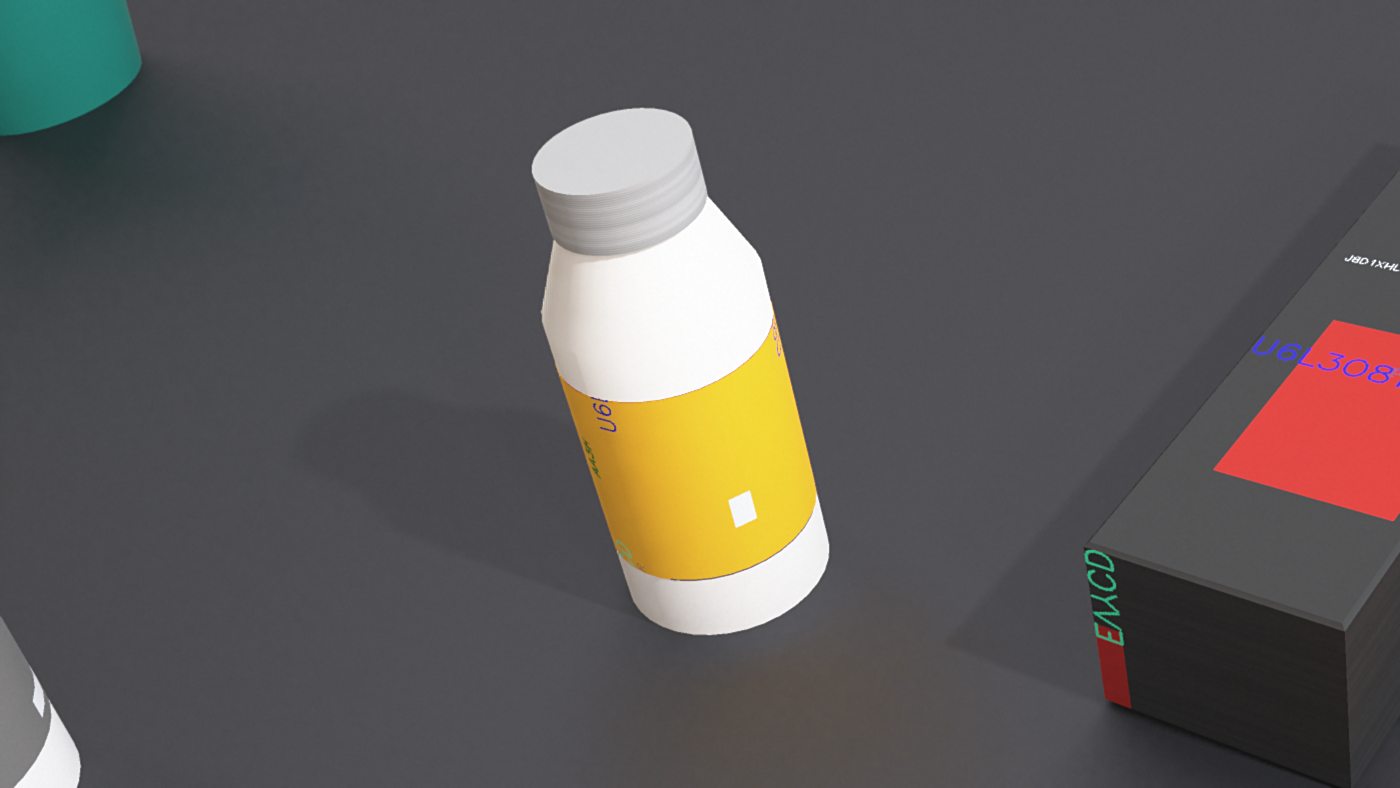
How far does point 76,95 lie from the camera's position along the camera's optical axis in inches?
26.57

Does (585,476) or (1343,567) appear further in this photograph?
(585,476)

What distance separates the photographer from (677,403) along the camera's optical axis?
0.366 meters

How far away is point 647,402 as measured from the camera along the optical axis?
36.6 cm

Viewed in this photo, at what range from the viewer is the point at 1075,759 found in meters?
0.354

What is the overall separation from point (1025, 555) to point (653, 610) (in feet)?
0.251

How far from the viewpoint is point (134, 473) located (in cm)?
49.5

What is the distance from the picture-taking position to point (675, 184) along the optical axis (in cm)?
35.2

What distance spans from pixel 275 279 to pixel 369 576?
146 mm

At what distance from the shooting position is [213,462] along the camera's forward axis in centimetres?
49.1

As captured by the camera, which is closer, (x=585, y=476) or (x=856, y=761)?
(x=856, y=761)

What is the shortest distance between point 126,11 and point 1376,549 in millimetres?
508

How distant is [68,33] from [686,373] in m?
0.384

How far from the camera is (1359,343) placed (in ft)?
1.204

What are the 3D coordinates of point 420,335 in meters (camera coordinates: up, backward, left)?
(0.015, -0.517, 0.073)

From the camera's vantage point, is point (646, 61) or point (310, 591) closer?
point (310, 591)

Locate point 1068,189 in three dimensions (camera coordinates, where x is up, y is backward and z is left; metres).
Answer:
(0.052, -0.504, -0.094)
